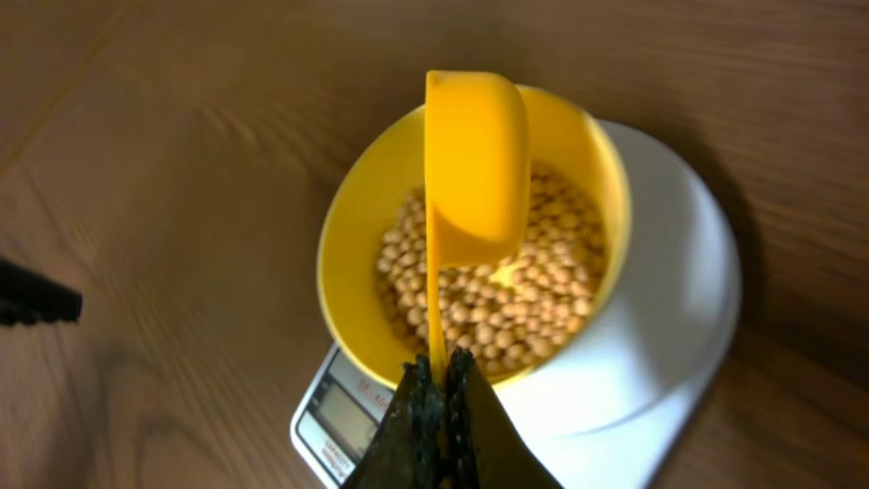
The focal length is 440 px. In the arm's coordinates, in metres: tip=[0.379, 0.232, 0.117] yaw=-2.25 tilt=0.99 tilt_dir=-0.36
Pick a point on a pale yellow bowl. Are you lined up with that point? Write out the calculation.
Pale yellow bowl: at (572, 144)
Spot straight below the gripper: (535, 436)
Gap right in the image ~ 0.035 m
Gap up in the image ~ 0.095 m
Image right, in the arm's axes = (cos(yaw), sin(yaw)) = (cos(-2.25), sin(-2.25)) = (-0.628, -0.778)
Image up, in the arm's axes = (-sin(yaw), cos(yaw)) = (0.778, -0.628)
Move = gap right * image right + gap up * image up = 0.035 * (-0.628, -0.778) + 0.095 * (0.778, -0.628) = (0.052, -0.087) m
Target = tip + move = (0.379, 0.232) + (0.052, -0.087) = (0.431, 0.145) m
Length of the move = sqrt(0.052**2 + (-0.087)**2) = 0.101 m
Lined up (within 0.02 m)? 0.101 >= 0.02, so no
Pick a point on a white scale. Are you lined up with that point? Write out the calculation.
White scale: at (599, 408)
Spot straight below the gripper: (535, 436)
Gap right in the image ~ 0.026 m
Gap up in the image ~ 0.008 m
Image right, in the arm's axes = (cos(yaw), sin(yaw)) = (cos(-2.25), sin(-2.25)) = (-0.628, -0.778)
Image up, in the arm's axes = (-sin(yaw), cos(yaw)) = (0.778, -0.628)
Move = gap right * image right + gap up * image up = 0.026 * (-0.628, -0.778) + 0.008 * (0.778, -0.628) = (-0.010, -0.025) m
Target = tip + move = (0.379, 0.232) + (-0.010, -0.025) = (0.369, 0.207) m
Length of the move = sqrt((-0.010)**2 + (-0.025)**2) = 0.027 m
Lined up (within 0.02 m)? 0.027 >= 0.02, so no
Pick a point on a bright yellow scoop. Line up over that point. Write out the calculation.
Bright yellow scoop: at (478, 156)
Spot straight below the gripper: (535, 436)
Gap right in the image ~ 0.014 m (measured in the arm's xy plane; from this camera angle, the point appears left of the landing spot)
Gap up in the image ~ 0.063 m
Image right, in the arm's axes = (cos(yaw), sin(yaw)) = (cos(-2.25), sin(-2.25)) = (-0.628, -0.778)
Image up, in the arm's axes = (-sin(yaw), cos(yaw)) = (0.778, -0.628)
Move = gap right * image right + gap up * image up = 0.014 * (-0.628, -0.778) + 0.063 * (0.778, -0.628) = (0.040, -0.050) m
Target = tip + move = (0.379, 0.232) + (0.040, -0.050) = (0.419, 0.182) m
Length of the move = sqrt(0.040**2 + (-0.050)**2) = 0.064 m
Lined up already (within 0.02 m)? 0.064 >= 0.02, so no
